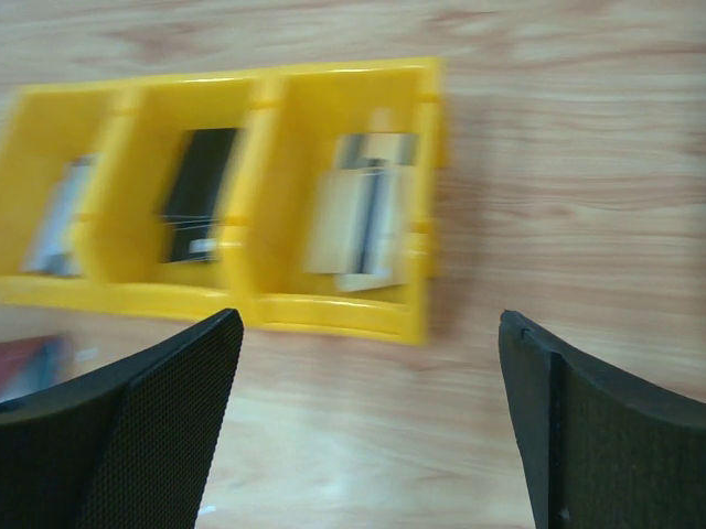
Depth-wise, pixel (103, 109) or pixel (20, 500): which comes first?
Answer:
Pixel (20, 500)
Depth-wise, pixel (241, 111) or pixel (137, 473): which comes first?
Answer:
Pixel (137, 473)
Depth-wise, pixel (183, 58) or pixel (320, 493): which comes first?
Answer:
Pixel (320, 493)
Say whether pixel (36, 98) is located less than 30 in from the camera that shot this.
Answer:
Yes
If you measured straight from pixel (20, 500) to pixel (320, 493) with a ruler, what would you get? Answer in inches.
Answer:
Roughly 10.7 in
Pixel (241, 111) from pixel (137, 473), distance? Answer in inches.
Answer:
Roughly 13.2 in
